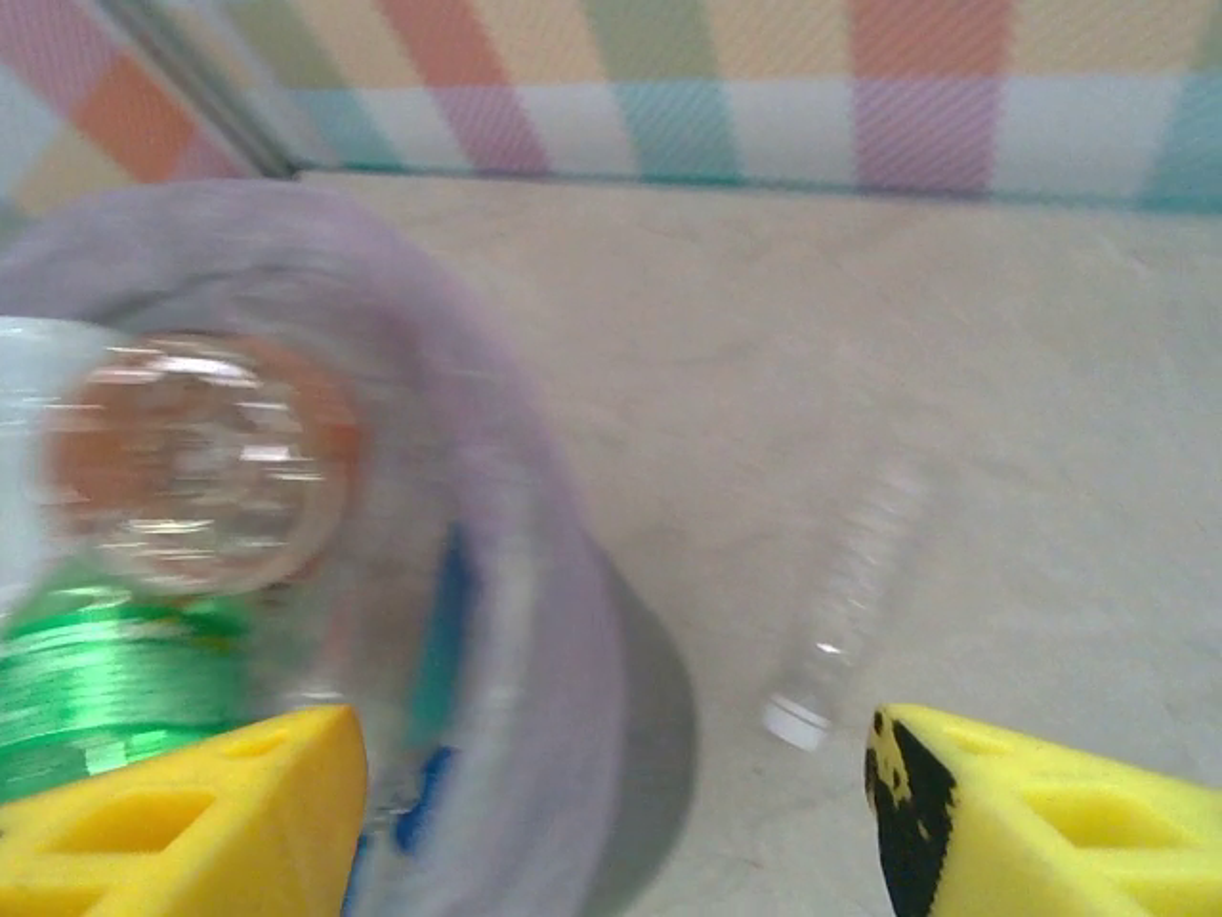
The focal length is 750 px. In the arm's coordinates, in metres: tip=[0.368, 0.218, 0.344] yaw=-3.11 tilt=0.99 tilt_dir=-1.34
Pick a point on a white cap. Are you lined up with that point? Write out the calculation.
White cap: at (795, 725)
Spot straight below the gripper: (811, 839)
Gap right in the picture ≈ 0.002 m
Gap up in the picture ≈ 0.049 m
Picture right, in the arm's axes = (cos(yaw), sin(yaw)) = (cos(-3.11), sin(-3.11)) = (-1.000, -0.032)
Picture up, in the arm's axes = (-sin(yaw), cos(yaw)) = (0.032, -1.000)
Move = gap right × picture right + gap up × picture up = 0.002 × (-1.000, -0.032) + 0.049 × (0.032, -1.000) = (0.000, -0.049) m
Target = tip + move = (0.368, 0.218) + (0.000, -0.049) = (0.368, 0.169) m
Distance to move = √(0.000² + (-0.049)²) = 0.049 m
Lined up (within 0.02 m)? 0.049 ≥ 0.02, so no
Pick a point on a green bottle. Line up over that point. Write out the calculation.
Green bottle: at (121, 677)
Spot straight below the gripper: (811, 839)
Gap right in the picture ≈ -0.137 m
Gap up in the picture ≈ 0.027 m
Picture right, in the arm's axes = (cos(yaw), sin(yaw)) = (cos(-3.11), sin(-3.11)) = (-1.000, -0.032)
Picture up, in the arm's axes = (-sin(yaw), cos(yaw)) = (0.032, -1.000)
Move = gap right × picture right + gap up × picture up = -0.137 × (-1.000, -0.032) + 0.027 × (0.032, -1.000) = (0.138, -0.023) m
Target = tip + move = (0.368, 0.218) + (0.138, -0.023) = (0.506, 0.195) m
Distance to move = √(0.138² + (-0.023)²) = 0.140 m
Lined up before the move (within 0.02 m)? 0.140 ≥ 0.02, so no
